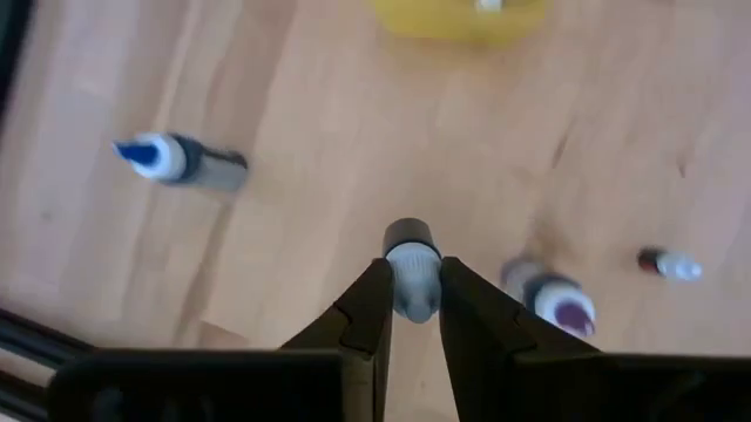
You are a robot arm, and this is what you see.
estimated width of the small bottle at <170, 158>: 3.2 centimeters.
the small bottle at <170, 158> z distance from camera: 22.6 centimeters.
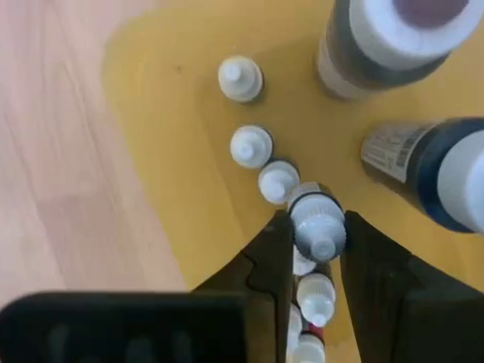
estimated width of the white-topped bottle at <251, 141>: 1.8 centimeters.
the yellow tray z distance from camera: 16.9 centimeters.
